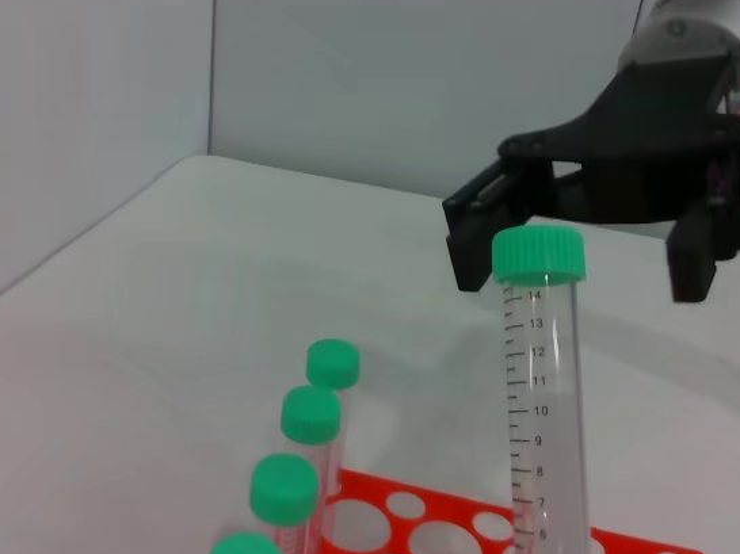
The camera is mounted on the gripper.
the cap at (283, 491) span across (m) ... 0.02
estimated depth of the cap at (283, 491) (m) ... 0.24
